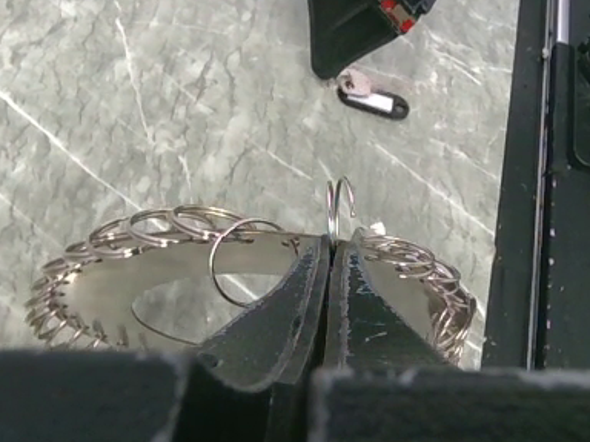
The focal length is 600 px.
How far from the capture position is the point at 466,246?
0.36 meters

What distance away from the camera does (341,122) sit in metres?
0.38

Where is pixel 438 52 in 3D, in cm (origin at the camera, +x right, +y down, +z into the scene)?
(10.4, -12.2, 42.1)

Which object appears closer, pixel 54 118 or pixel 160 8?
pixel 54 118

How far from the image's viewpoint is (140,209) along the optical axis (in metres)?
0.33

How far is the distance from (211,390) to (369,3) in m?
0.29

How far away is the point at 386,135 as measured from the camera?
1.248 feet

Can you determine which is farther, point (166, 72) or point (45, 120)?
point (166, 72)

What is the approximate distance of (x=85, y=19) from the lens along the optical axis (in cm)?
37.7

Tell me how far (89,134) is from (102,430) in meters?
0.33

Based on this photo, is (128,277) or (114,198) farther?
(114,198)

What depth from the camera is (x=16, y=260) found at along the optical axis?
0.31m

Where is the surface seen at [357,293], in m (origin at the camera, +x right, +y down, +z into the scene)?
(0.011, 0.013, 0.107)

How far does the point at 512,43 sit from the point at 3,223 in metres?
0.36

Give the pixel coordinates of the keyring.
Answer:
(132, 280)

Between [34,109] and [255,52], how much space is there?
135mm

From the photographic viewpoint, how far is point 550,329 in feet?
1.12

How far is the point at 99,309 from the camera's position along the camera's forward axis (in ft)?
0.67
